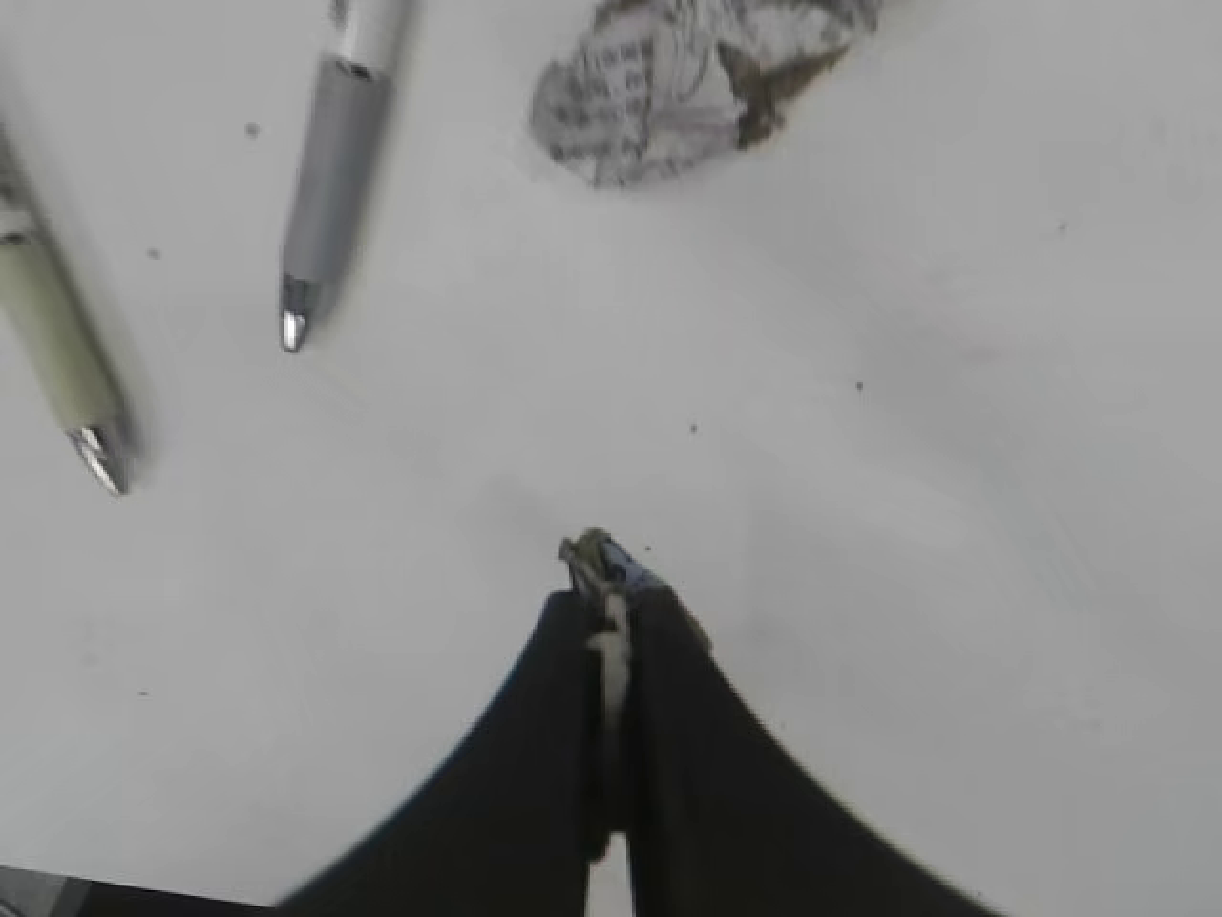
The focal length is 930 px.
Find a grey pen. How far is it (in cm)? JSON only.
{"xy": [358, 65], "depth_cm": 16.8}
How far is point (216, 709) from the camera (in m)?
0.227
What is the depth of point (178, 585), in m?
0.218
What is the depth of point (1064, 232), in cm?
17.2
